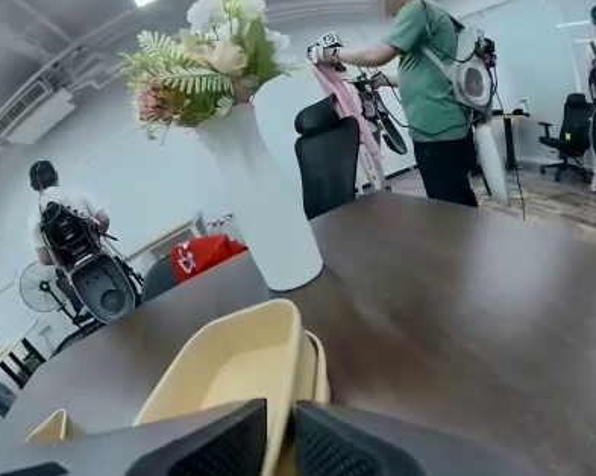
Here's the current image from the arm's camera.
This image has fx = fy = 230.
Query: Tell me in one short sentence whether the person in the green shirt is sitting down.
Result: No, the person in the green shirt is standing.
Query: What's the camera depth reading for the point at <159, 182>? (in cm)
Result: 269
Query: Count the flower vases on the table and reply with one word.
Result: One
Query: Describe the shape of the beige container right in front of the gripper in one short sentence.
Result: It is roughly rectangular with rounded corners.
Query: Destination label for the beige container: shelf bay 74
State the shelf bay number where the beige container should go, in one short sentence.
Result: The beige container should go to shelf bay 74.
